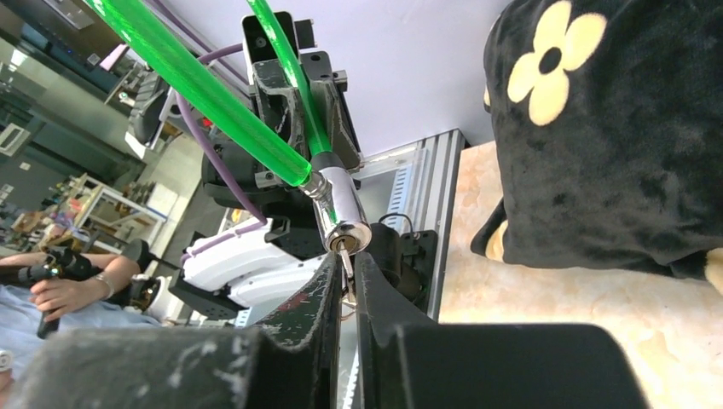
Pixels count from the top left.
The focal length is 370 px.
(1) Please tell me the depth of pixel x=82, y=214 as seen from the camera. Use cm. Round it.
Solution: Depth: 352 cm.
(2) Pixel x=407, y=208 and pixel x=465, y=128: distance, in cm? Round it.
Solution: 19 cm or so.
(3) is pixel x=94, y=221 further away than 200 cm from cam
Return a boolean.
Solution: true
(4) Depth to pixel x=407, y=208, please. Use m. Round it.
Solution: It's roughly 0.67 m from the lens.
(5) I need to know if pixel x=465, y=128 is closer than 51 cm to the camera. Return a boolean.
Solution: false
